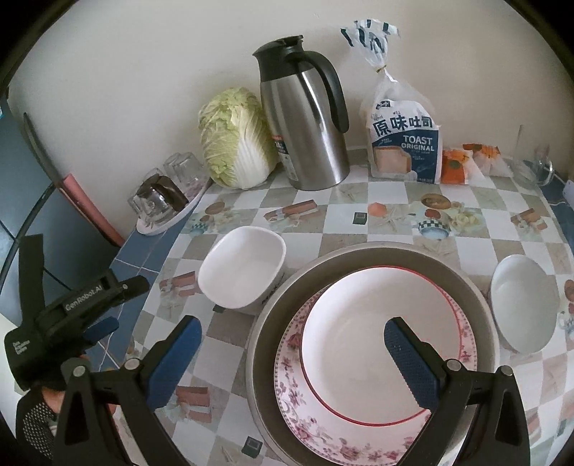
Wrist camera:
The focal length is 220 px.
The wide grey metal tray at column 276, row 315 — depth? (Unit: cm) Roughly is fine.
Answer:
Around 20cm.
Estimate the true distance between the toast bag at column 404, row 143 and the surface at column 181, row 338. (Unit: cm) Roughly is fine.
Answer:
Around 36cm.
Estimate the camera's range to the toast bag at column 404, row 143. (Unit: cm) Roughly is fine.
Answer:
Around 28cm.
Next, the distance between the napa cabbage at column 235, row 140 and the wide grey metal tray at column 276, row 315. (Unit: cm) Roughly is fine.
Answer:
Around 30cm.
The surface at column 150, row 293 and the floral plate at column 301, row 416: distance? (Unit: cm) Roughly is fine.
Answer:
Around 36cm.
